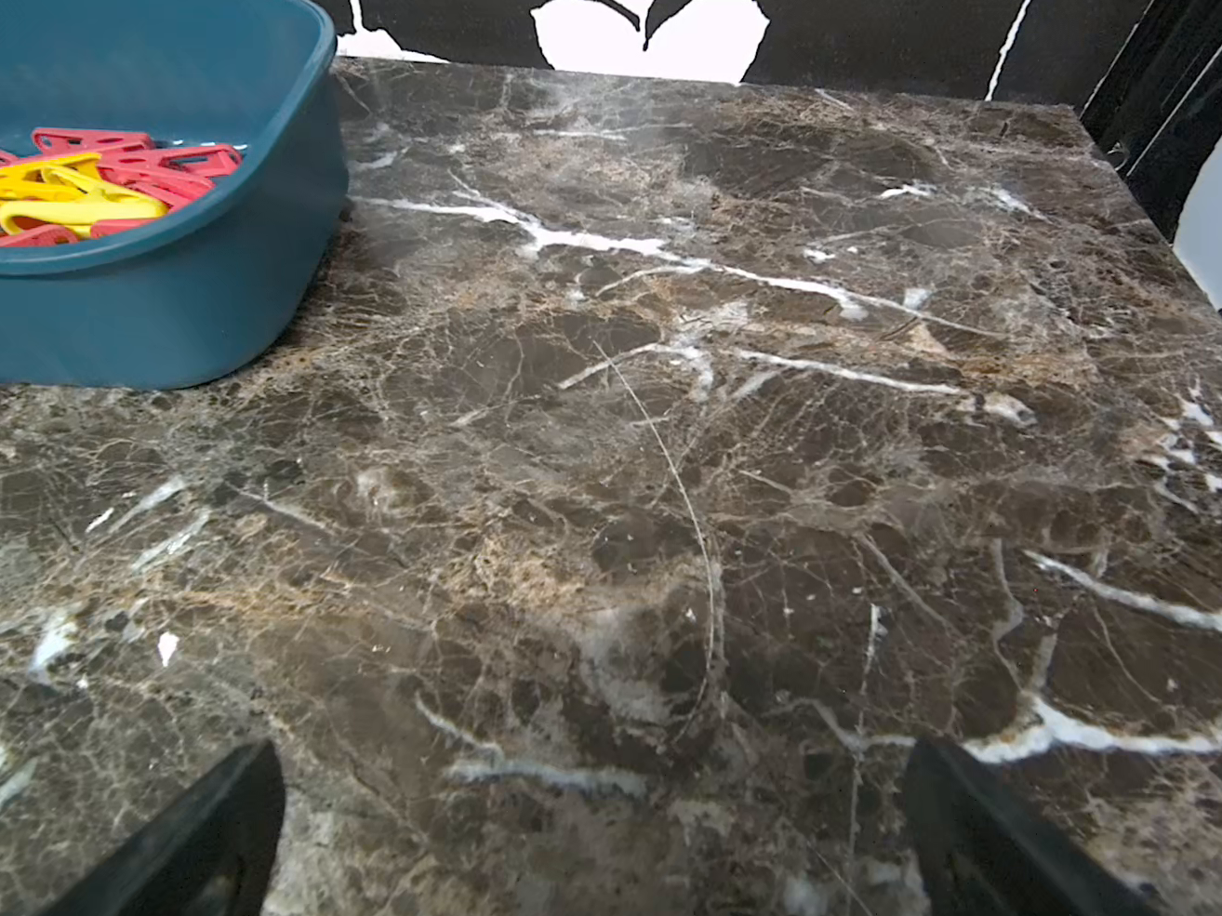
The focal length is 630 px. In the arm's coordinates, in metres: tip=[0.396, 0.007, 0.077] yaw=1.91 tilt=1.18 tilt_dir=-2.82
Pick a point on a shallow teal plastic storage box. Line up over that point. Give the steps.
Shallow teal plastic storage box: pixel (150, 307)
Going straight down, the gripper lands at: (575, 849)
Gap right in the image: about -0.130 m
Gap up in the image: about 0.119 m
Image right, in the arm's axes = (cos(yaw), sin(yaw)) = (cos(1.91), sin(1.91)) = (-0.333, 0.943)
Image up, in the arm's axes = (-sin(yaw), cos(yaw)) = (-0.943, -0.333)
Move = gap right * image right + gap up * image up = -0.130 * (-0.333, 0.943) + 0.119 * (-0.943, -0.333) = (-0.069, -0.162) m
Target = tip + move = (0.396, 0.007) + (-0.069, -0.162) = (0.327, -0.155) m
Distance to move = sqrt((-0.069)^2 + (-0.162)^2) = 0.176 m
Lined up already (within 0.02 m)? 0.176 >= 0.02, so no
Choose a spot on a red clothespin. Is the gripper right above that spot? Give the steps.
Red clothespin: pixel (63, 139)
Going straight down, the gripper lands at: (575, 849)
Gap right in the image: about -0.248 m
Gap up in the image: about 0.259 m
Image right, in the arm's axes = (cos(yaw), sin(yaw)) = (cos(1.91), sin(1.91)) = (-0.333, 0.943)
Image up, in the arm's axes = (-sin(yaw), cos(yaw)) = (-0.943, -0.333)
Move = gap right * image right + gap up * image up = -0.248 * (-0.333, 0.943) + 0.259 * (-0.943, -0.333) = (-0.162, -0.320) m
Target = tip + move = (0.396, 0.007) + (-0.162, -0.320) = (0.234, -0.313) m
Distance to move = sqrt((-0.162)^2 + (-0.320)^2) = 0.359 m
Lined up (within 0.02 m)? 0.359 >= 0.02, so no
